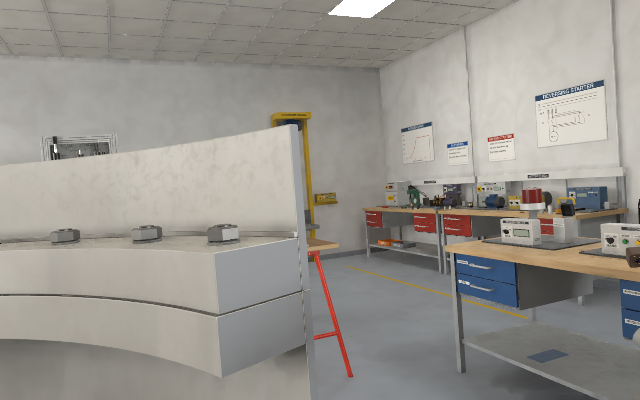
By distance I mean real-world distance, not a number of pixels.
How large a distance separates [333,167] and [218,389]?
7.125 meters

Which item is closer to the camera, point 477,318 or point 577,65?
point 477,318

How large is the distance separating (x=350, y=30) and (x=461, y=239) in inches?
132.48

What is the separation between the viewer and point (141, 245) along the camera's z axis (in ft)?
3.356

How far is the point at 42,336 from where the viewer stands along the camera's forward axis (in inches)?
44.18

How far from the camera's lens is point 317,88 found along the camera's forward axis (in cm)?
806.2

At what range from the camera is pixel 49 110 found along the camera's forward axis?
21.151ft

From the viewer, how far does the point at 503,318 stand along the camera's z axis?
13.688 ft

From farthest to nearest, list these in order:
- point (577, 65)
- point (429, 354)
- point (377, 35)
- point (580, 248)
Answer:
1. point (377, 35)
2. point (577, 65)
3. point (429, 354)
4. point (580, 248)

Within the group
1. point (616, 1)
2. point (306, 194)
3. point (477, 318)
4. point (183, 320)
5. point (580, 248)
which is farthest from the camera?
point (306, 194)

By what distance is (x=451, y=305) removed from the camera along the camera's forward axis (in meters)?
4.708

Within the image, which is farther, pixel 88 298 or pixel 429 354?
pixel 429 354

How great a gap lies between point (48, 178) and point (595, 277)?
471.7 centimetres

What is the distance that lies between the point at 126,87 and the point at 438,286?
516.0 centimetres

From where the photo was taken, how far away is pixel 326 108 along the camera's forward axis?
320.10 inches

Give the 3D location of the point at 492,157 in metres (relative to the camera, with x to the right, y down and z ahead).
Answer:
(2.280, -0.562, 6.196)

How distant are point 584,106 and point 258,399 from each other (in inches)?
199.27

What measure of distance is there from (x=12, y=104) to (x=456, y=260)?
20.285 feet

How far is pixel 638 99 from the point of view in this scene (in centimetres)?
444.4

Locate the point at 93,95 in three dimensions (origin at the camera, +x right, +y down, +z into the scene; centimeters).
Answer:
(-322.0, -148.6, 666.6)

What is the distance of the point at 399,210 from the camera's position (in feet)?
22.882

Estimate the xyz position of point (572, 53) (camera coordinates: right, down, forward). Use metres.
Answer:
(2.707, -1.571, 5.027)

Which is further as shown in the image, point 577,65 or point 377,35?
point 377,35
